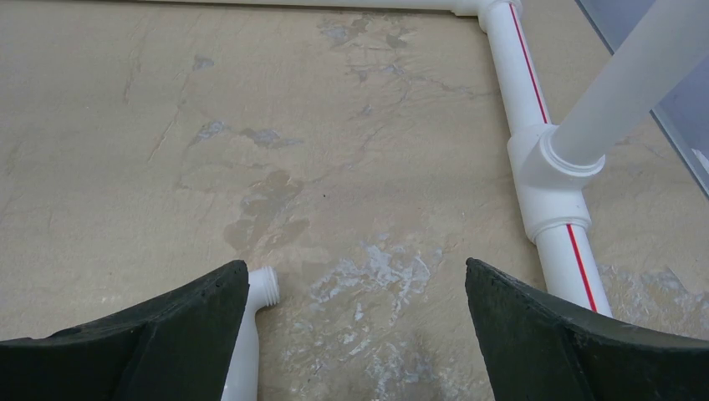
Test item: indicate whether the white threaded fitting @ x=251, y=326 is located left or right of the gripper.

Left

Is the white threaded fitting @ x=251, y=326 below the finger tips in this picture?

Yes

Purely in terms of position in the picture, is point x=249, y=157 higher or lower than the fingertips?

Higher

